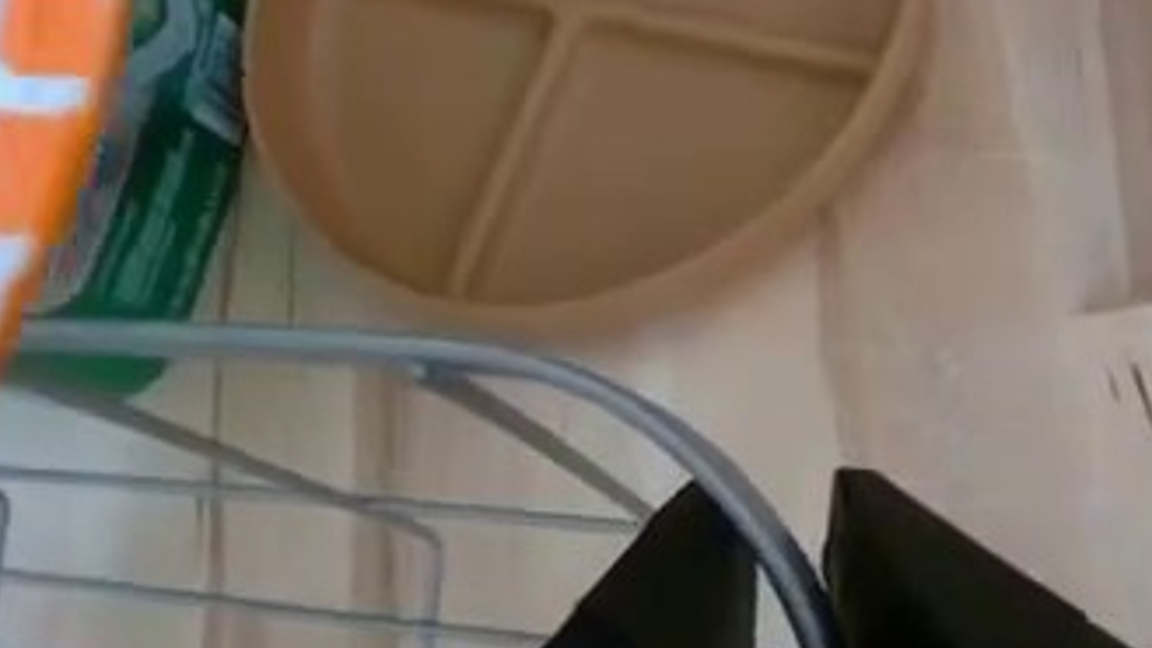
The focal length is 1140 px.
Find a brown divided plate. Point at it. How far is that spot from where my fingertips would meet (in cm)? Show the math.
Where the fingertips would meet: at (752, 527), depth ≈ 11.0 cm
Brown divided plate: at (583, 1), depth ≈ 29.3 cm
Ahead = object depth − fingertip depth = 29.3 − 11.0 = 18.3 cm
Right of the fingertips ≈ -2.7 cm
Down from the fingertips ≈ -10.4 cm
Total distance = √(ahead² + right² + down²) = √(18.3² + (-2.7)² + (-10.4)²) = 21.2 cm
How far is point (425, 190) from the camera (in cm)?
29.2
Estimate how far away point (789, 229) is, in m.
0.259
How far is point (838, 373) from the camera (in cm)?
25.3
